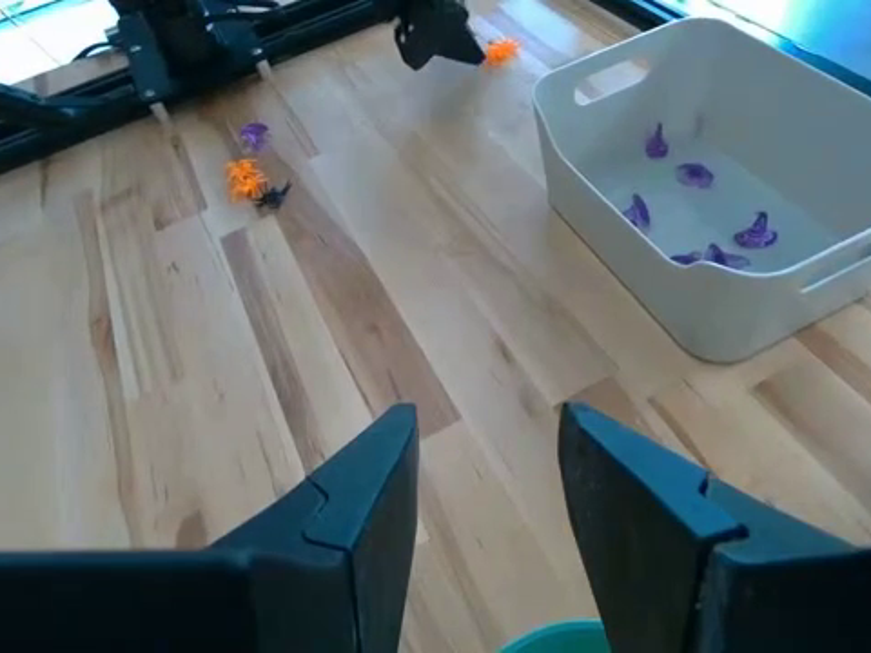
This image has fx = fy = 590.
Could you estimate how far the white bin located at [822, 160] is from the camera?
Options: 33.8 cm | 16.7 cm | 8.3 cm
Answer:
33.8 cm
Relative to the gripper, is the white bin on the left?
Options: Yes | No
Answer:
No
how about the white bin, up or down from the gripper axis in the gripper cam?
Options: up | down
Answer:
up
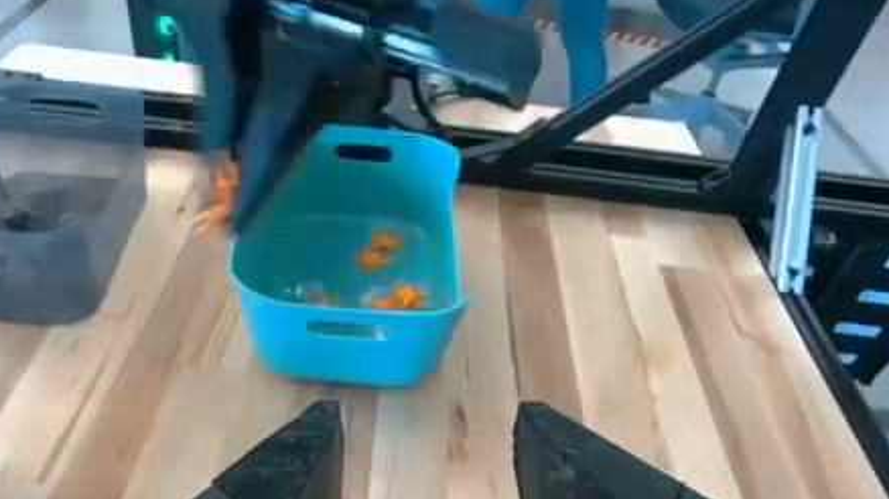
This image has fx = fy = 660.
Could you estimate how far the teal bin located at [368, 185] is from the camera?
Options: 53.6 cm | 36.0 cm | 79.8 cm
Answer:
53.6 cm
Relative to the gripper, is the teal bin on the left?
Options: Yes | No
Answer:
Yes
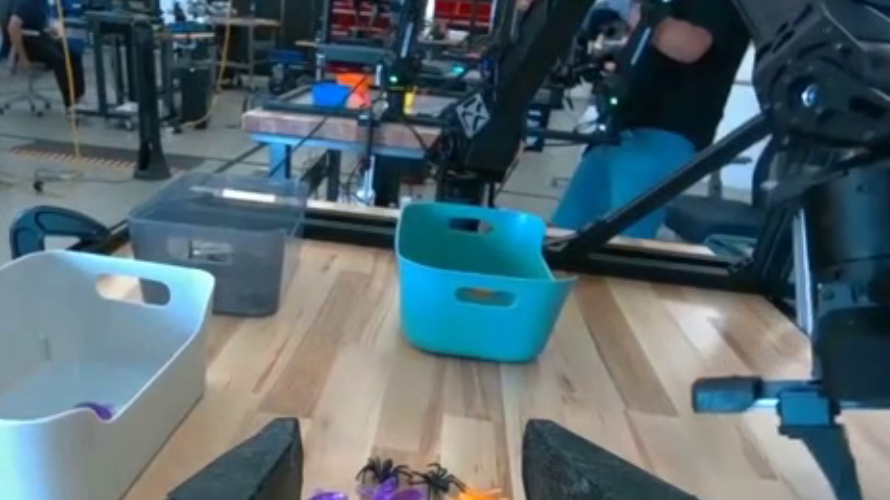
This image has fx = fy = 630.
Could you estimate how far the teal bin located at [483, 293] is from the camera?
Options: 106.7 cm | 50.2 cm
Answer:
50.2 cm
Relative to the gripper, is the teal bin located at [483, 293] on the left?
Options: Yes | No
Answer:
No
